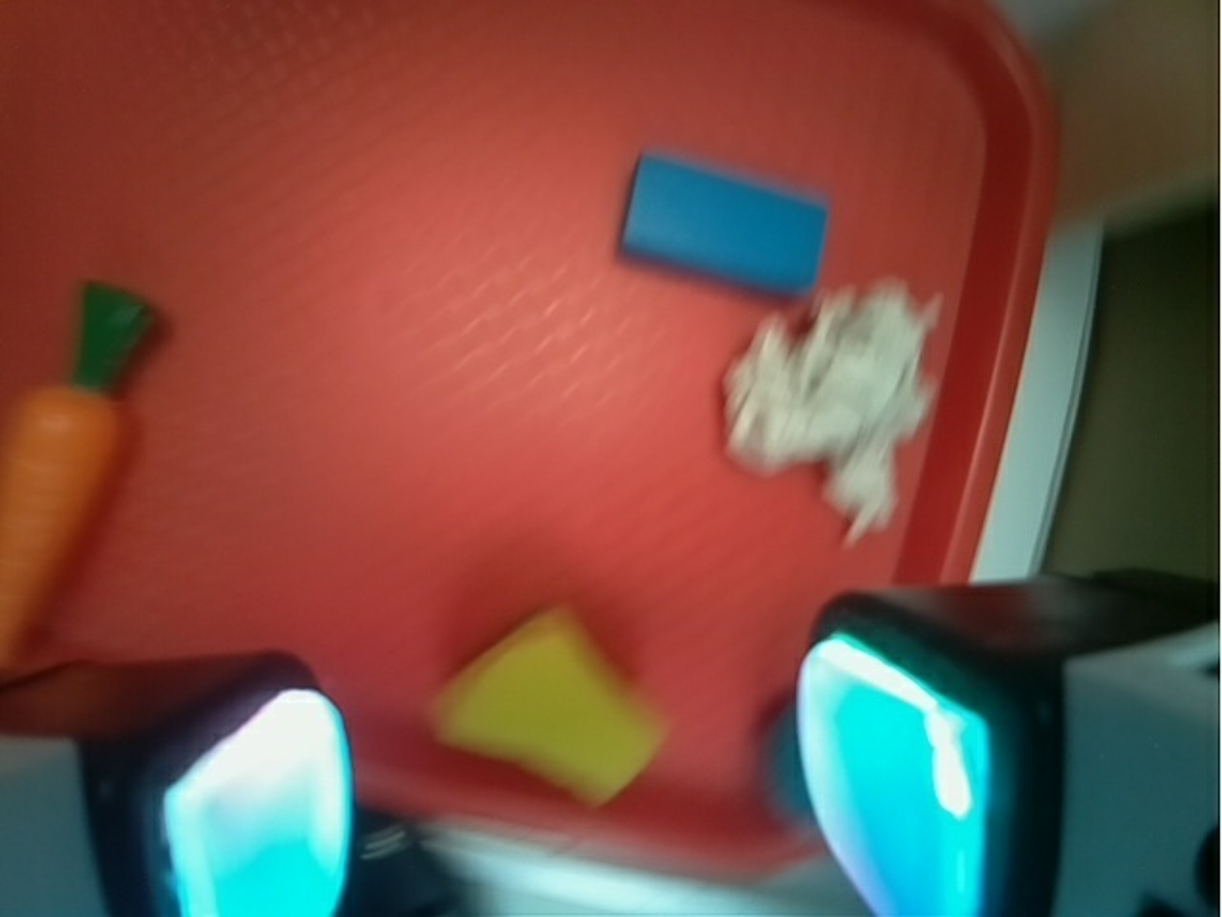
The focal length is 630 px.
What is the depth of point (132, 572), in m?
0.195
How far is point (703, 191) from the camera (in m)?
0.191
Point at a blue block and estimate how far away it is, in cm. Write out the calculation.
Pixel: (722, 224)
Opposite edges: (630, 199), (820, 251)
Size in pixels = sqrt((820 - 630)^2 + (251 - 199)^2) = 197 px
Physical size: about 6.2 cm
Distance from the camera = focal length * physical size / size in pixels = 630 * 6.2 / 197 = 19.8 cm
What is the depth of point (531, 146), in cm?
19.7
